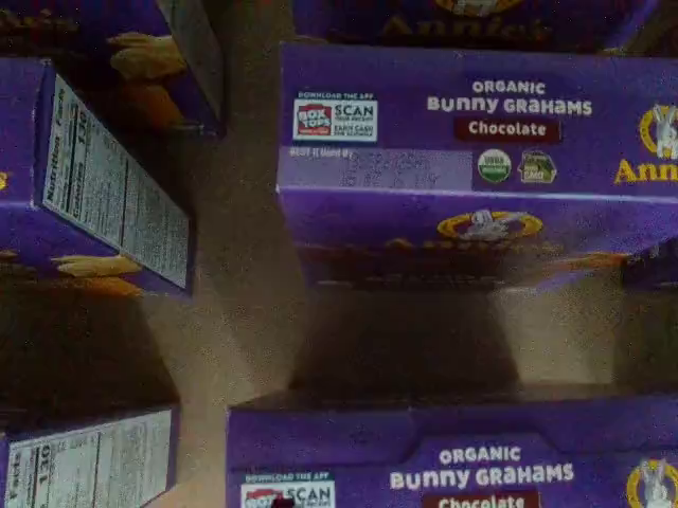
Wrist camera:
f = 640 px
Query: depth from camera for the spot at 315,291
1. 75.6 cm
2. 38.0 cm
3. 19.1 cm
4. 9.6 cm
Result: 2.
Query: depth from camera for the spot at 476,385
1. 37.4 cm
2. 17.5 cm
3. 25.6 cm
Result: 1.
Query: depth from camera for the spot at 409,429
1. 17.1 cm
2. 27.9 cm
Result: 1.
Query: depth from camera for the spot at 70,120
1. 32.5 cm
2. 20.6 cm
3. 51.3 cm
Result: 2.
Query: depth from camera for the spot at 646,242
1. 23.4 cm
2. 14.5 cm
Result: 1.
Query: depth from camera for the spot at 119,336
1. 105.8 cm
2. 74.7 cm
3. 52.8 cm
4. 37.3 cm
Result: 4.
